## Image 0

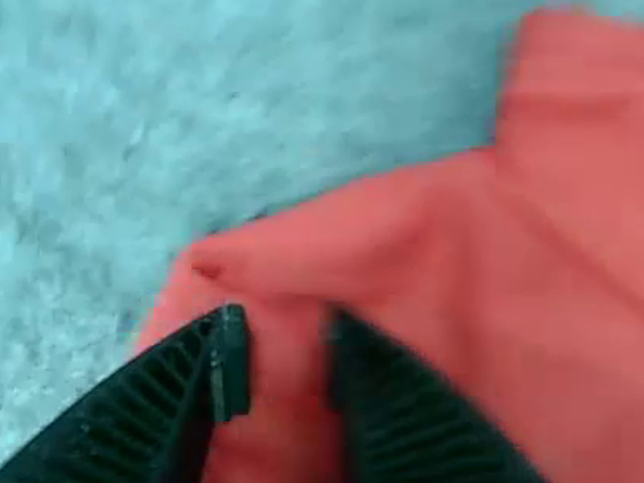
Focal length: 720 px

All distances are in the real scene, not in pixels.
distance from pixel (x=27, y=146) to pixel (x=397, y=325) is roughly eight centimetres
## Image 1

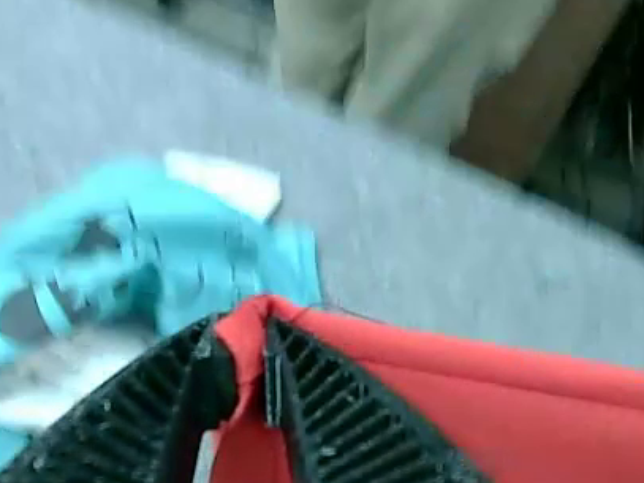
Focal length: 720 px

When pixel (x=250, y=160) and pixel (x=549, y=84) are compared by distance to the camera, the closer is pixel (x=250, y=160).
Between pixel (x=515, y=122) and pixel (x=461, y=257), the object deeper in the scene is pixel (x=515, y=122).
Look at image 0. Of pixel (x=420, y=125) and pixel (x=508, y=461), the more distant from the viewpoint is pixel (x=420, y=125).
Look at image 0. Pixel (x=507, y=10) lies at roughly fifteen centimetres from the camera.
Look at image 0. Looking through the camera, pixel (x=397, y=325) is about fourteen centimetres away.
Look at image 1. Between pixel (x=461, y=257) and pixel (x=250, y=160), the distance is eighteen centimetres.
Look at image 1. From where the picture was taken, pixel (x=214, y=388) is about twelve centimetres away.
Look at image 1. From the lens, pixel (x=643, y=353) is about fifty-one centimetres away.
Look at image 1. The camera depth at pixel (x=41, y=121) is fifty-seven centimetres.
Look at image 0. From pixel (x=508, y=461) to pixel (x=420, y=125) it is eight centimetres.
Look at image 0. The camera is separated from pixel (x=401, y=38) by fifteen centimetres.
